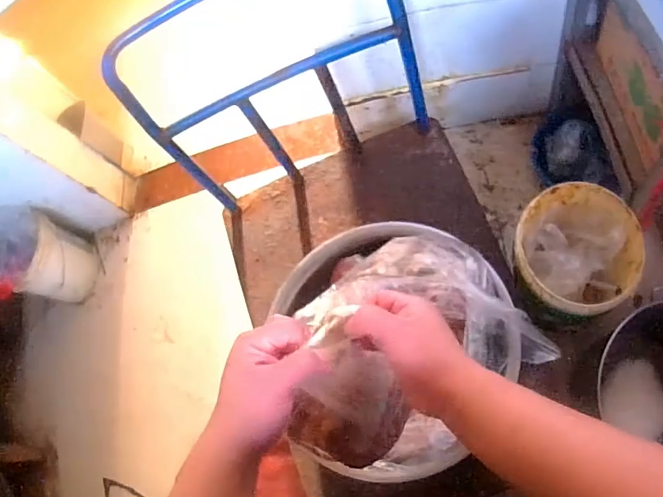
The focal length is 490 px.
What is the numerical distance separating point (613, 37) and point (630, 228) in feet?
1.555

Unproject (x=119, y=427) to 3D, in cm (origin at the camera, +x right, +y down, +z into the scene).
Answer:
(-79.5, 61.8, 157.5)

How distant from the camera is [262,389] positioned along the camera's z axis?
340 millimetres

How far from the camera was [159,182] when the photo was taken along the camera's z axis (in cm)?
189.1

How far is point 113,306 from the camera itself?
1.694 metres

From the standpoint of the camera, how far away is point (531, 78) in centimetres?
136.5

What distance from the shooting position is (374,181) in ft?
4.300

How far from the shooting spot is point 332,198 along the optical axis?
1305 millimetres

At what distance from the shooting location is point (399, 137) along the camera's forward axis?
4.302ft

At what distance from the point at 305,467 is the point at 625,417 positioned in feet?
3.088

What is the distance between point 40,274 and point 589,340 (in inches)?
72.14

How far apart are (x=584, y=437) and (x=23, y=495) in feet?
6.407

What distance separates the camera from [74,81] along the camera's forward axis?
2.162 meters

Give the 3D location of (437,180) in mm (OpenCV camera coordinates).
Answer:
(277, -184, 1262)

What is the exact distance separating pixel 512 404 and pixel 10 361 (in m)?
1.925

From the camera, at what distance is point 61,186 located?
1.550 meters

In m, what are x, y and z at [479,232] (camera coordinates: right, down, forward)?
(0.370, -0.045, 1.193)
